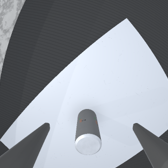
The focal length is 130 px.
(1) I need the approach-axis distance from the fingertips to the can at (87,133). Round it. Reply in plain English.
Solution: Along where the gripper points, the separation between its tips and the can at (87,133) is 11 centimeters.
